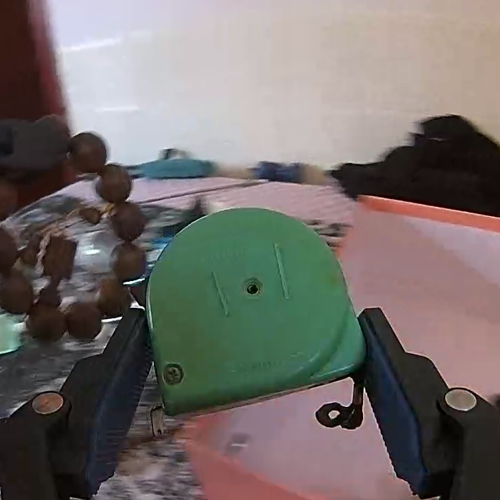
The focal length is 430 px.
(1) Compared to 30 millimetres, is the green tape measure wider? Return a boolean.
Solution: true
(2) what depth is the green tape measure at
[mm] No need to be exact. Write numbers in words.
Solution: one hundred six millimetres
